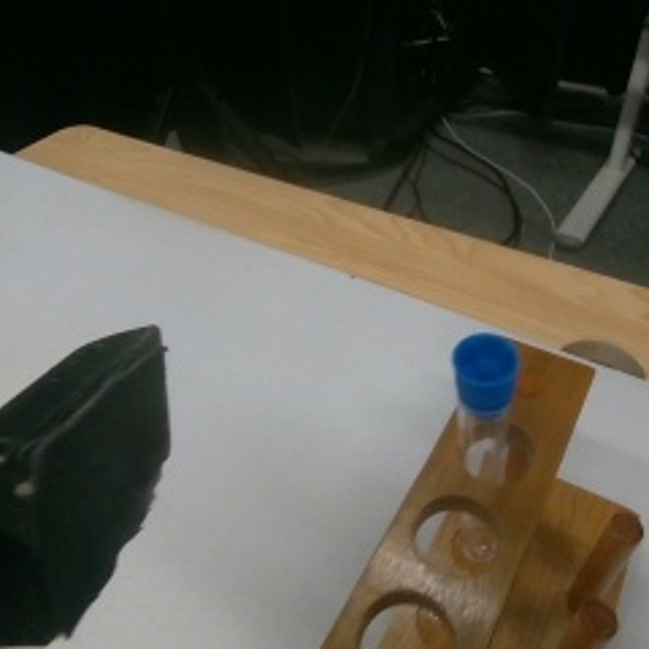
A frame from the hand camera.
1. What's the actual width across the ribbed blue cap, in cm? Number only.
1.5
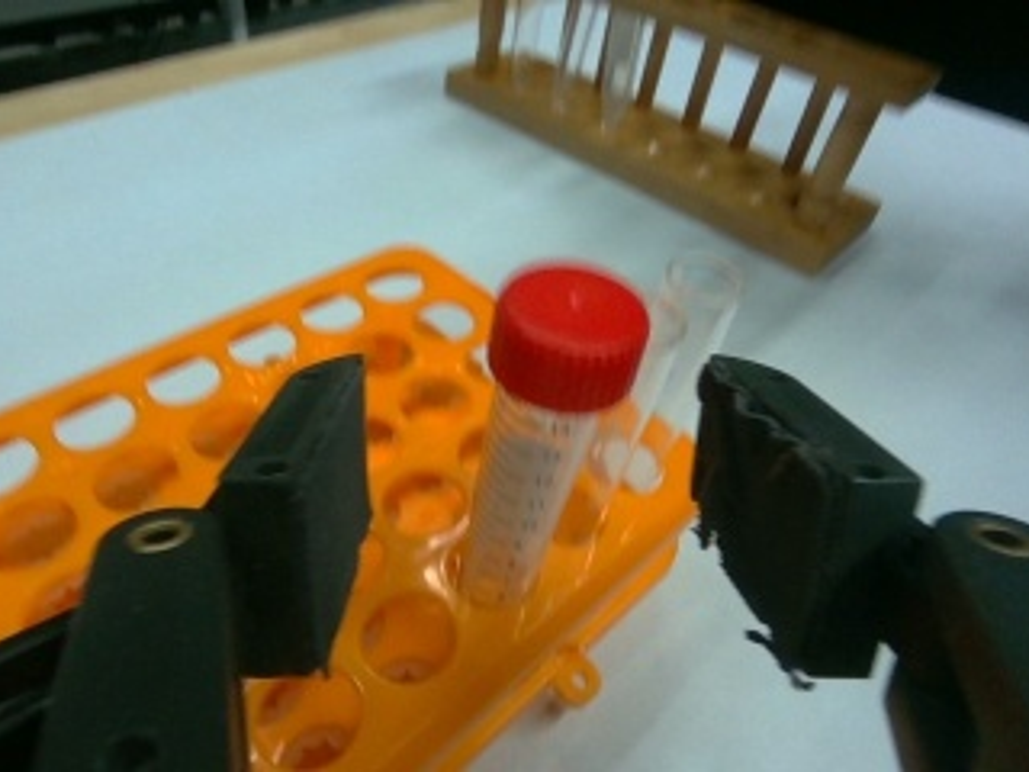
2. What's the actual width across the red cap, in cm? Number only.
1.9
